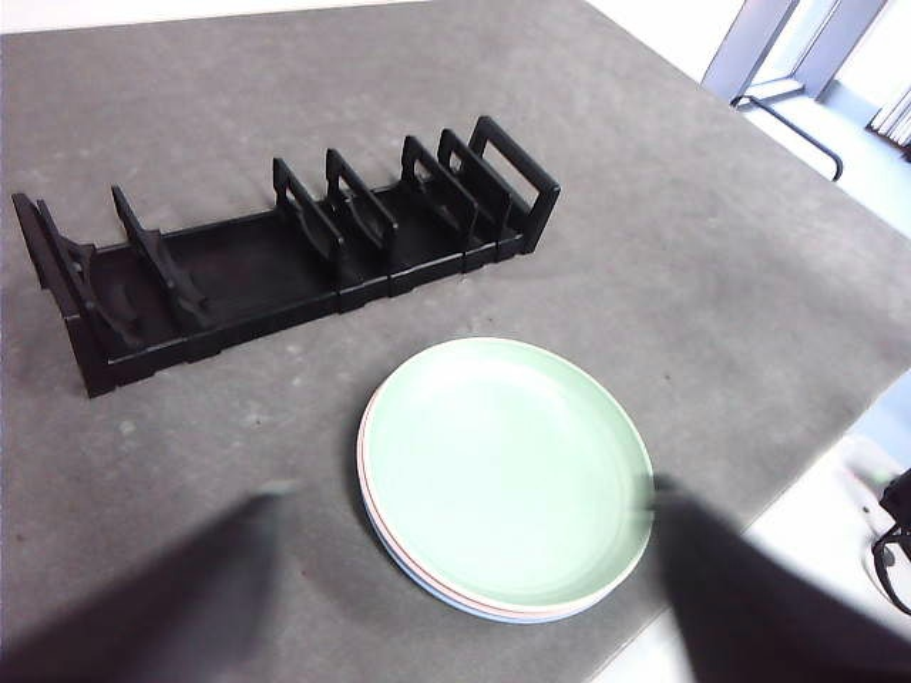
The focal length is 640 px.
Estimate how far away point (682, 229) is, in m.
0.743
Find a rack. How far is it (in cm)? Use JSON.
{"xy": [153, 302], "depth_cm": 48.0}
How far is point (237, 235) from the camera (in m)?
0.543
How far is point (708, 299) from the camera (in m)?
0.671
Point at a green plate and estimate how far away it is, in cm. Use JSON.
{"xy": [507, 470], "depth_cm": 46.6}
